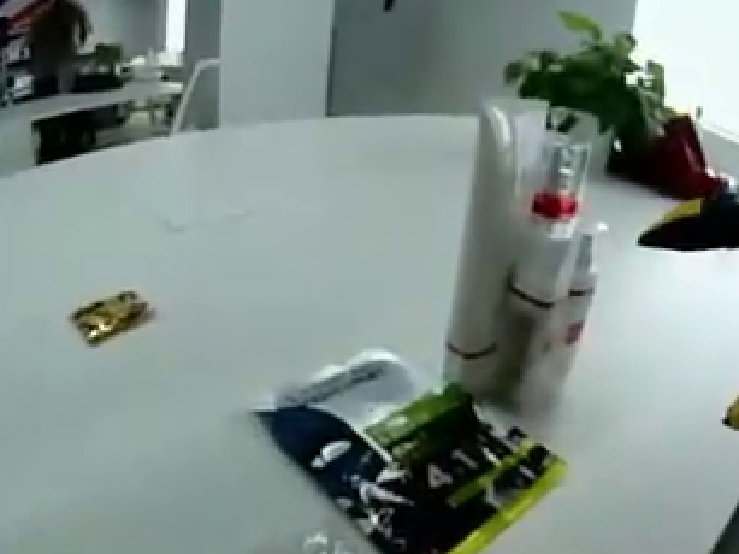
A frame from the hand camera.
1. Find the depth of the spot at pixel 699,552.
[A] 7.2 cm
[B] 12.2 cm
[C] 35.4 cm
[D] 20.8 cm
[D] 20.8 cm
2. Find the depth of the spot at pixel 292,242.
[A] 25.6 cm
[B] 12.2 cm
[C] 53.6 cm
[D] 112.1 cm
[C] 53.6 cm
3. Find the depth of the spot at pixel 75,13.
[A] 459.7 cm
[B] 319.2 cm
[B] 319.2 cm
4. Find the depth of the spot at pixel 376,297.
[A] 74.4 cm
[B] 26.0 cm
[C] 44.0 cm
[C] 44.0 cm
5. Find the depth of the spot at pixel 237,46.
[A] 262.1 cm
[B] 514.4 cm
[A] 262.1 cm
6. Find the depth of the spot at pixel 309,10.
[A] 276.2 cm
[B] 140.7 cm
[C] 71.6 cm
[A] 276.2 cm
